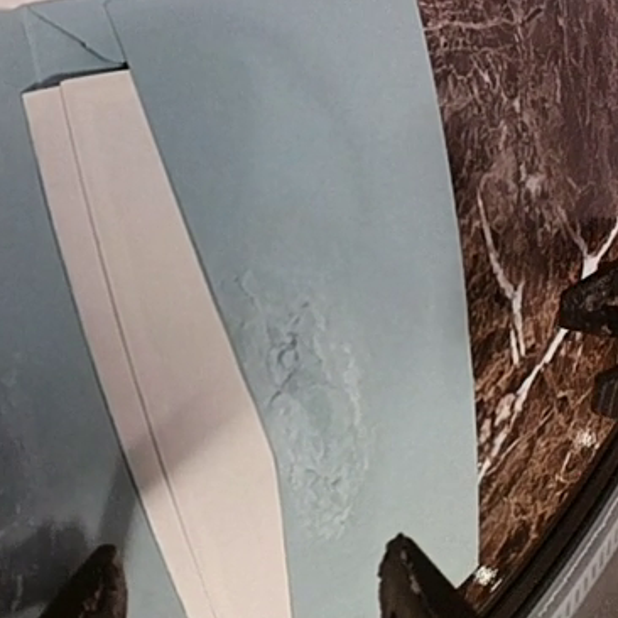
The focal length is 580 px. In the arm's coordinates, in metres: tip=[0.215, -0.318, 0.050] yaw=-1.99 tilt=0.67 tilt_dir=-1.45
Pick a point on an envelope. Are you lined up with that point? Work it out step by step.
Envelope: at (284, 95)
Going straight down, the gripper lands at: (166, 494)
Gap right in the picture ~ 0.033 m
Gap up in the picture ~ 0.089 m
Picture right, in the arm's axes = (cos(yaw), sin(yaw)) = (cos(-1.99), sin(-1.99)) = (-0.407, -0.913)
Picture up, in the arm's axes = (-sin(yaw), cos(yaw)) = (0.913, -0.407)
Move = gap right * picture right + gap up * picture up = 0.033 * (-0.407, -0.913) + 0.089 * (0.913, -0.407) = (0.068, -0.066) m
Target = tip + move = (0.215, -0.318) + (0.068, -0.066) = (0.283, -0.384) m
Length of the move = sqrt(0.068**2 + (-0.066)**2) = 0.095 m
Lined up (within 0.02 m)? 0.095 >= 0.02, so no
